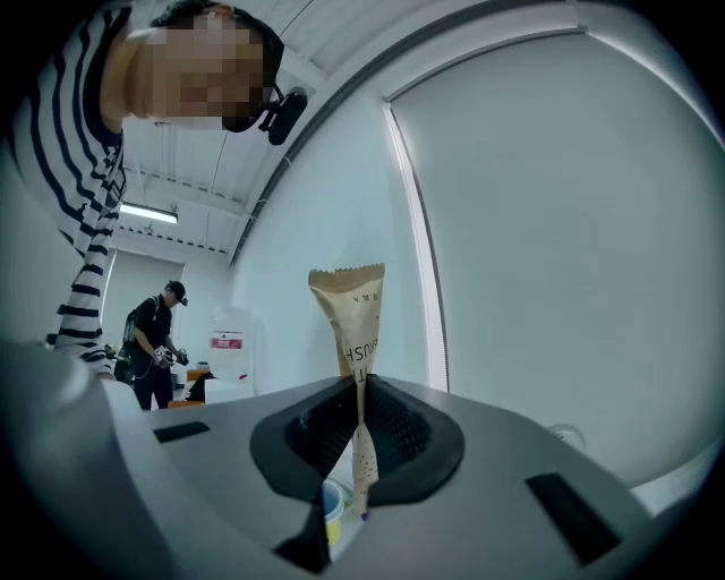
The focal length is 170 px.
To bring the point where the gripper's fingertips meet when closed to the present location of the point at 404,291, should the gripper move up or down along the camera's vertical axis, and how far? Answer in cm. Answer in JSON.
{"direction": "up", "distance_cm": 4.5}

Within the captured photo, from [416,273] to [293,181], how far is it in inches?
47.40

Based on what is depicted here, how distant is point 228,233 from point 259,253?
200.1 cm

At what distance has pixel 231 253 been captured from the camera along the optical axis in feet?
9.317

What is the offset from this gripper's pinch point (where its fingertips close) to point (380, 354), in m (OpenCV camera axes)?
(0.041, 0.082, 0.227)

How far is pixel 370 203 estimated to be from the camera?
444 millimetres

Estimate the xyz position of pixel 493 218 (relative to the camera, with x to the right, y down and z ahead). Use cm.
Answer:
(33.5, -18.0, 36.2)

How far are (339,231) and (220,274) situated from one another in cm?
382.1

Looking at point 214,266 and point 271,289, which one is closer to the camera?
point 271,289

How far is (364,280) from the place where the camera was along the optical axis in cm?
10.5

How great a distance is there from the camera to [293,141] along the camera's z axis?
3.708 ft

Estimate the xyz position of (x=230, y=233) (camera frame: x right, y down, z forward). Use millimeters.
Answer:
(-2361, -958, 2521)

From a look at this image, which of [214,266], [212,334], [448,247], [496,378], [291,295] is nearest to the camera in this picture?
[496,378]

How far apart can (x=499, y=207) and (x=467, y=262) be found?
17.3cm

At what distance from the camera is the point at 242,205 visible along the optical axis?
6.320 ft

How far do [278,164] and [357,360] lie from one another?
192.2cm

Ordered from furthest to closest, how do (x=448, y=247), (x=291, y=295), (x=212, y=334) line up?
1. (x=212, y=334)
2. (x=291, y=295)
3. (x=448, y=247)

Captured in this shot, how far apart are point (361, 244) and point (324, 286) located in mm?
355

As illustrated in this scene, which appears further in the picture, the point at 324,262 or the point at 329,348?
the point at 324,262

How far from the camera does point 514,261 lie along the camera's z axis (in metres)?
0.317

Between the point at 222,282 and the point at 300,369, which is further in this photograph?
the point at 222,282

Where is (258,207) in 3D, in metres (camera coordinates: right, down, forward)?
(-1.338, -1.023, 1.876)

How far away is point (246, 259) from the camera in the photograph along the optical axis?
195.4 centimetres

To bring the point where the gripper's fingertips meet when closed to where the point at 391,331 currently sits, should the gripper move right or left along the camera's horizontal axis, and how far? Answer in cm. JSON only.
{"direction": "right", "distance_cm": 6.1}

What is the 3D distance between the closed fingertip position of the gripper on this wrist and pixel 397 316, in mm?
231

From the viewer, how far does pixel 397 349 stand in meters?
0.310

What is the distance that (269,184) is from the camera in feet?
5.185
